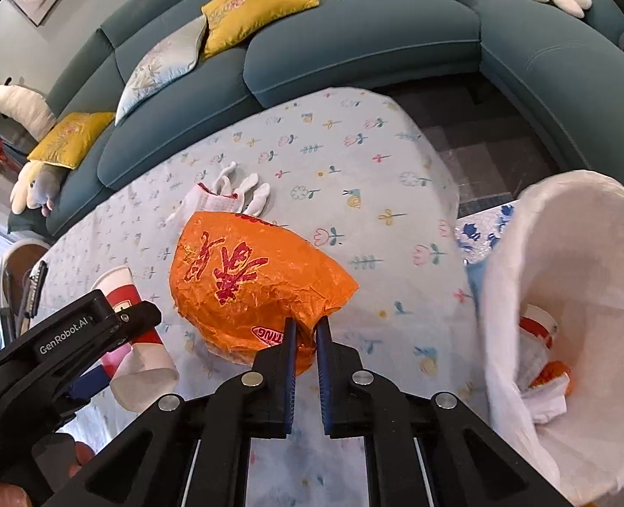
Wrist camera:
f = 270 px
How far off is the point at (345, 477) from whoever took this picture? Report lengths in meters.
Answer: ~0.132 meters
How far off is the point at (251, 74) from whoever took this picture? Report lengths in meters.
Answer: ~0.603 meters
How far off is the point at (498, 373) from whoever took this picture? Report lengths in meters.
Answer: ~0.102 meters
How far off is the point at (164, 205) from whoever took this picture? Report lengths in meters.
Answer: ~0.321 meters
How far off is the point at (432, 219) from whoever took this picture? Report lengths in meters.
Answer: ~0.186 meters
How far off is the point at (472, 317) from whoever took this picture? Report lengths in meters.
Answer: ~0.149 meters
